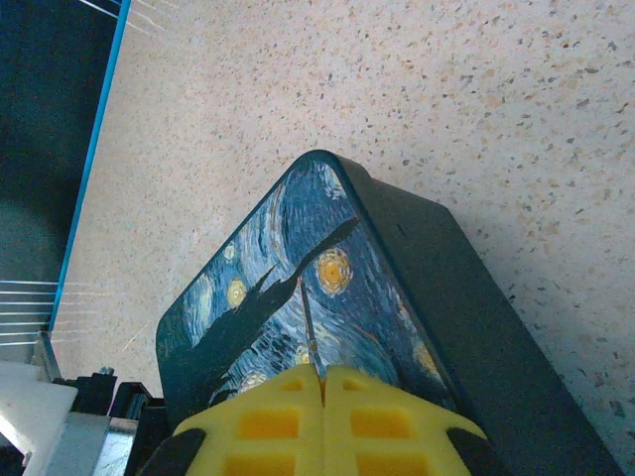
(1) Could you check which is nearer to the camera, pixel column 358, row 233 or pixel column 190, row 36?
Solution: pixel column 358, row 233
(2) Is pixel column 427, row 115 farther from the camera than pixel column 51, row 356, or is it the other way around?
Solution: pixel column 51, row 356
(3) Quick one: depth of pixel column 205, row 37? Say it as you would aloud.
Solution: thirty-four centimetres
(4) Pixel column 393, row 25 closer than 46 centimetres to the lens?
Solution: yes
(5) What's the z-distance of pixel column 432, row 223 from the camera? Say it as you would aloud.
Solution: fourteen centimetres
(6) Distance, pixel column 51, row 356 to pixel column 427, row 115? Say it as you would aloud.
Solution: sixty-six centimetres
